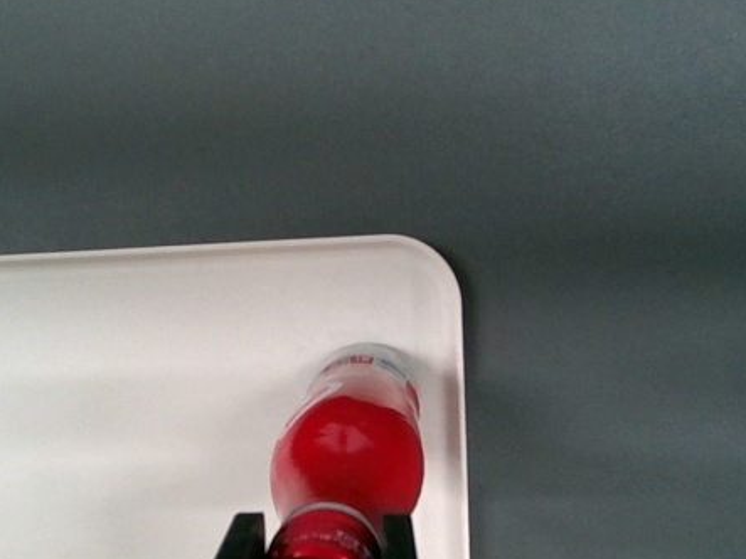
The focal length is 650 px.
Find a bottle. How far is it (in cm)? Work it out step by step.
Position in the image: (349, 468)
Opposite edges: (271, 491), (416, 501)
Size in pixels = sqrt((416 - 271)**2 + (501 - 491)**2) = 145 px
True size ~ 4.3 cm
Depth = focal length * true size / size in pixels = 650 * 4.3 / 145 = 19.3 cm
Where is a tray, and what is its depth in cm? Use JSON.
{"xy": [41, 428], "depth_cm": 34.2}
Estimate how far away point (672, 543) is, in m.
0.321
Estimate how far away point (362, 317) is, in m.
0.324
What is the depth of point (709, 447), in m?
0.317
